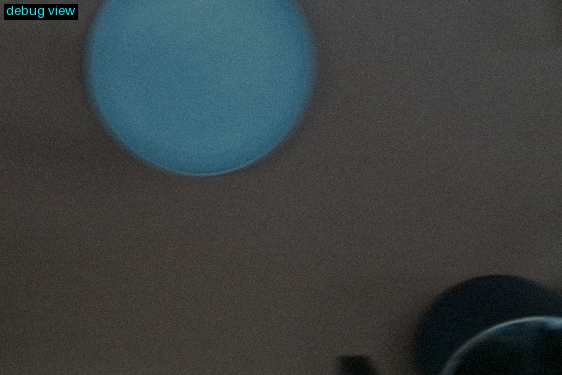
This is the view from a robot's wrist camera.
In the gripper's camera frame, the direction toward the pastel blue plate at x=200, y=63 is up.
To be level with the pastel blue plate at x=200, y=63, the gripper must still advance seventeen inches.
